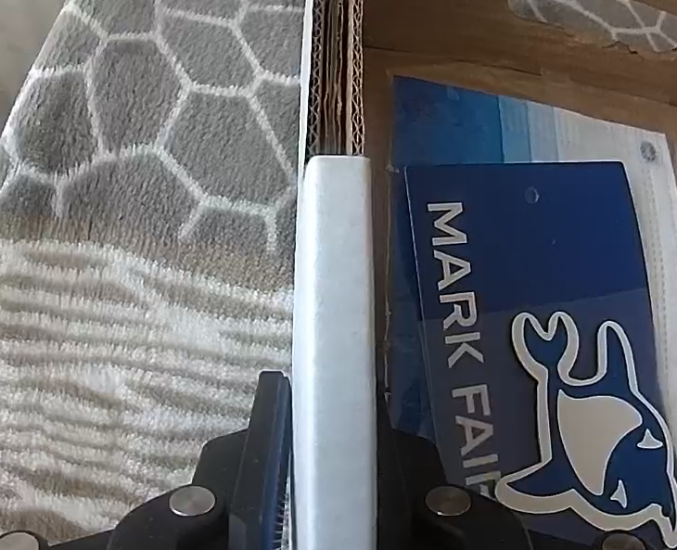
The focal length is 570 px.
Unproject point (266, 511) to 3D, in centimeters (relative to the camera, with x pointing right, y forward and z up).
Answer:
(-1.0, 7.5, -3.3)

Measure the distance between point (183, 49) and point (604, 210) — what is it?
0.429 ft

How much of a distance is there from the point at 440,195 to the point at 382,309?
0.033 metres

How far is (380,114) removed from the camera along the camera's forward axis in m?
0.152

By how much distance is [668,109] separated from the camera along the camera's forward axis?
17.6cm

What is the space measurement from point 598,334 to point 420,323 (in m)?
0.049

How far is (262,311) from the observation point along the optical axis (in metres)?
0.139

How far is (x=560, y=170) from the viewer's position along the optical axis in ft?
0.493

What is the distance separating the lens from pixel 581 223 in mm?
147

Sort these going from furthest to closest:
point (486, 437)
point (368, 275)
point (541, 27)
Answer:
point (541, 27) → point (486, 437) → point (368, 275)

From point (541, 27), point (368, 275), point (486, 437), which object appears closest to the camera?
point (368, 275)

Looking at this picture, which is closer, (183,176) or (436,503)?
(436,503)

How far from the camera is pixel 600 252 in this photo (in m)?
0.146

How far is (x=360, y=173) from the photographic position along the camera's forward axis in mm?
84

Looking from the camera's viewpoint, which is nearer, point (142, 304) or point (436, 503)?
point (436, 503)

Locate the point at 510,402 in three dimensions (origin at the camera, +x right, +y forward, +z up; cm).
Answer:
(4.1, 13.2, -3.1)

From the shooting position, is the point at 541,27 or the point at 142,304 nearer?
the point at 142,304

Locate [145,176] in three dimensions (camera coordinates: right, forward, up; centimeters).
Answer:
(-5.1, 14.3, 2.6)

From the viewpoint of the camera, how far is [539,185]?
0.148 metres

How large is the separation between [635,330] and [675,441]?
0.114 ft

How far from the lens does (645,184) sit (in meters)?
0.159

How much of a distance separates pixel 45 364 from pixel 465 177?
0.115 metres

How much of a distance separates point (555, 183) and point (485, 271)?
0.035m
